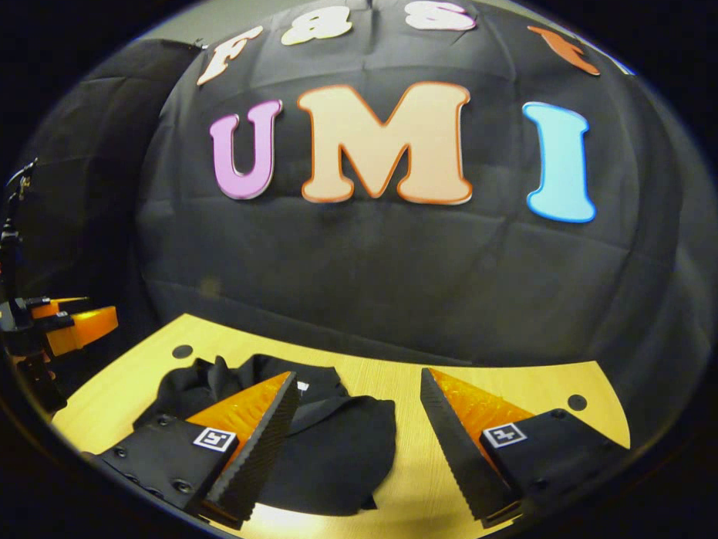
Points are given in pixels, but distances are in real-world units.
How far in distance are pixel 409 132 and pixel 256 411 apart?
54.1cm

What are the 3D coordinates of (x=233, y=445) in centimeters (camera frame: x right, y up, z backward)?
(-4.3, -6.7, -5.8)

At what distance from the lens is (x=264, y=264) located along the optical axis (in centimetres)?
65.0

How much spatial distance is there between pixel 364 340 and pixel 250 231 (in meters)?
0.445

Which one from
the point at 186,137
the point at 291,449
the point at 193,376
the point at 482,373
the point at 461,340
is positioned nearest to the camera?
the point at 291,449

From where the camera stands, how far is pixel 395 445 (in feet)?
0.886

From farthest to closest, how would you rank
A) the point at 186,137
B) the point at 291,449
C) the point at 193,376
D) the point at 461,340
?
the point at 186,137
the point at 461,340
the point at 193,376
the point at 291,449

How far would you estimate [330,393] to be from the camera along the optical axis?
0.362 meters

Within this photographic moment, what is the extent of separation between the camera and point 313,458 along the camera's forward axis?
0.238 metres

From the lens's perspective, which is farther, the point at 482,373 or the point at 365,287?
the point at 365,287

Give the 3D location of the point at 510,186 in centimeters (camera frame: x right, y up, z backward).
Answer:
(29.3, 19.0, -40.8)

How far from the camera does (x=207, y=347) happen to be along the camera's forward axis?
476 mm

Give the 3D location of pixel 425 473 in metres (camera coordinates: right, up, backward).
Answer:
(0.089, -0.297, -0.216)

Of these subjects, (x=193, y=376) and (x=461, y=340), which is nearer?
(x=193, y=376)

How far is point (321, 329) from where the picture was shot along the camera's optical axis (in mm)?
645

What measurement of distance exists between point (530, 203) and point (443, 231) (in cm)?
19.6

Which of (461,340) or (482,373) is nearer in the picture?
(482,373)

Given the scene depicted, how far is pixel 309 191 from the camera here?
548 mm

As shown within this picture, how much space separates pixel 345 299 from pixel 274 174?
39.3 cm

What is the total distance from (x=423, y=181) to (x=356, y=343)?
454mm

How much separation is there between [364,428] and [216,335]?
42.7 cm

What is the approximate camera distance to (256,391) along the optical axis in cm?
10.8

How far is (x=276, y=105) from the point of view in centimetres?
50.1
